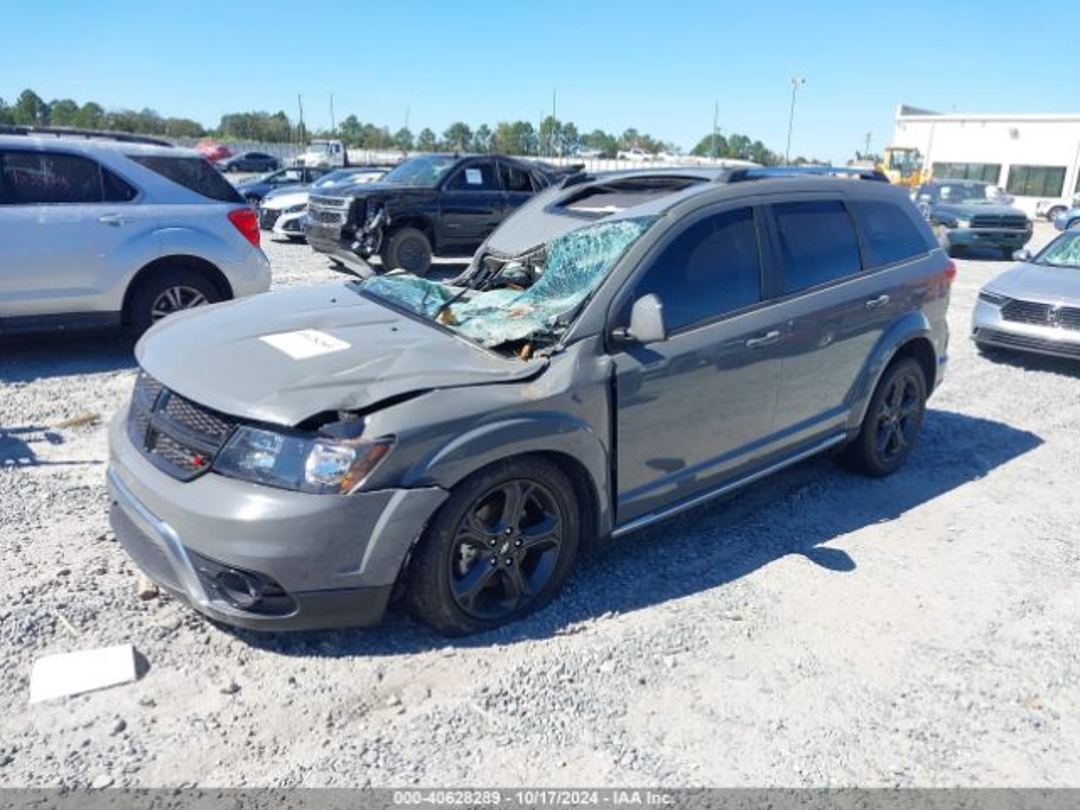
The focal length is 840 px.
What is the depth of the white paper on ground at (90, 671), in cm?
300.0
